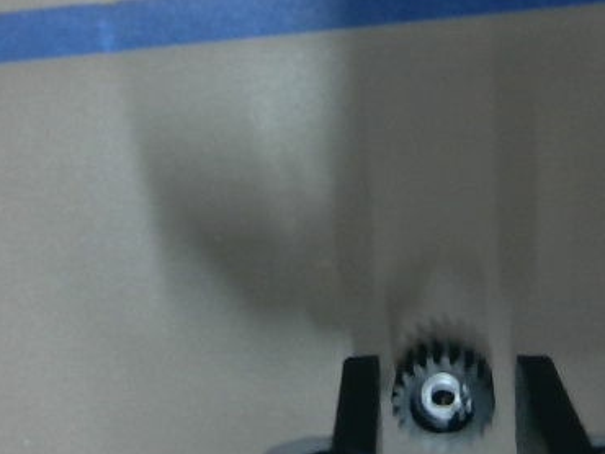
What 3D move, in the hand's own frame, puts the fingertips on the small black toothed bearing gear at pixel 443,381?
Left 1 millimeter, up 4 millimeters, forward 2 millimeters.

